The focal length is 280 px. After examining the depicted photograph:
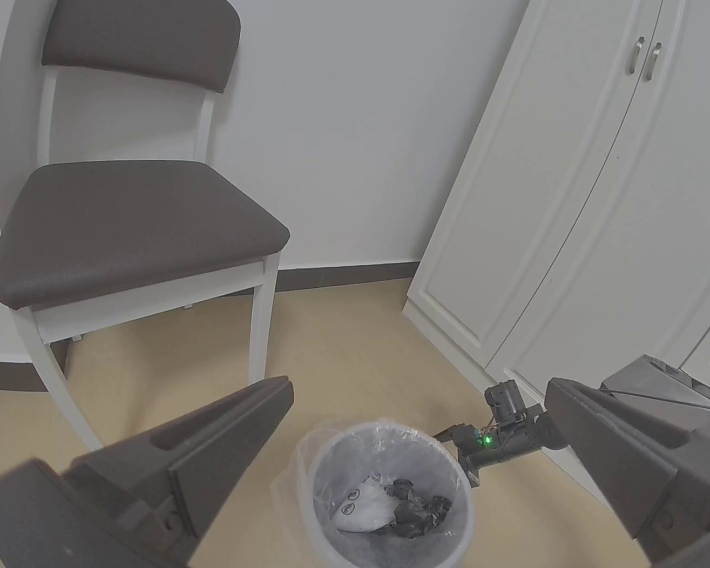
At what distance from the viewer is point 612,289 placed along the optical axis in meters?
0.47

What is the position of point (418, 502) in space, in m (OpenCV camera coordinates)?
(0.080, 0.342, 0.371)

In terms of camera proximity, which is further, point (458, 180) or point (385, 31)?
point (458, 180)

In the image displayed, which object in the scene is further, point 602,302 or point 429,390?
point 429,390

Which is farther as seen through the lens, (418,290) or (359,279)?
(359,279)

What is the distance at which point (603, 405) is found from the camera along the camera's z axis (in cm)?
5.6

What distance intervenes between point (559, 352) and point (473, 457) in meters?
0.39

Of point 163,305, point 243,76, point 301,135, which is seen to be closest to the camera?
point 163,305

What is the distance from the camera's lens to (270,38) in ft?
1.65

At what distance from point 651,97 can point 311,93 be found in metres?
0.84

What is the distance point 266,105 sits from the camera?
609 millimetres

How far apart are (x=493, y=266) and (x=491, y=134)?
0.40m

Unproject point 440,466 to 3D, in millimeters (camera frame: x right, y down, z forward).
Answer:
(118, 289, 385)

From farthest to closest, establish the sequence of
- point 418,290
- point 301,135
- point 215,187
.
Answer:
point 418,290 > point 301,135 > point 215,187

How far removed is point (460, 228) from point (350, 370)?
21.19 inches

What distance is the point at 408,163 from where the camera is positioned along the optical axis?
925 millimetres

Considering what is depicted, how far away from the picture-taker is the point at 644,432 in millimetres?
38

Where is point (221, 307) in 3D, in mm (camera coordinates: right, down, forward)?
(-415, 78, 853)

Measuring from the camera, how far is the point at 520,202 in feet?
2.08

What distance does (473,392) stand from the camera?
824mm

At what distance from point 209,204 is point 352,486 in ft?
1.61

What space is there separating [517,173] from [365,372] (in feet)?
2.32

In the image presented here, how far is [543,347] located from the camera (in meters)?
0.62
